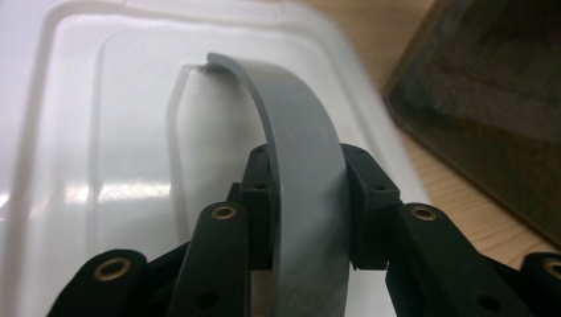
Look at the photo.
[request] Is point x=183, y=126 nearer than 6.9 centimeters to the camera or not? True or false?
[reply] False
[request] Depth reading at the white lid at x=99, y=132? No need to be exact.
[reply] Around 13 centimeters.
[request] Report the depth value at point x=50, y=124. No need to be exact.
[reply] Estimated at 13 centimeters.
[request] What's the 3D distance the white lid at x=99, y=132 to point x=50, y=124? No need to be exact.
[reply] About 2 centimeters apart.
